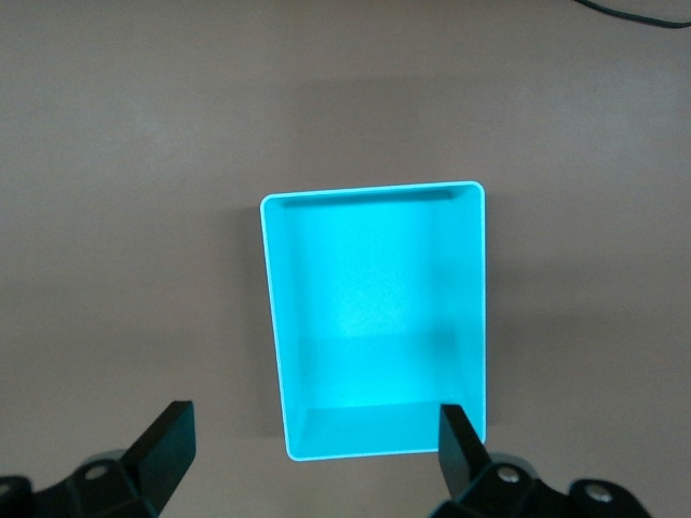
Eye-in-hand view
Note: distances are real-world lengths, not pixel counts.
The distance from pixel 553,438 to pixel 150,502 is 61.2 cm.
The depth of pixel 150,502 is 11.5 cm.
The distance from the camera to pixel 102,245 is 54.3 cm.
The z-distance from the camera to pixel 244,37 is 50.0 cm.
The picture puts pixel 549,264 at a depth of 54.5 cm.
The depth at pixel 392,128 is 51.7 cm.
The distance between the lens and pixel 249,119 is 51.6 cm.
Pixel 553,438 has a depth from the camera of 58.6 cm.
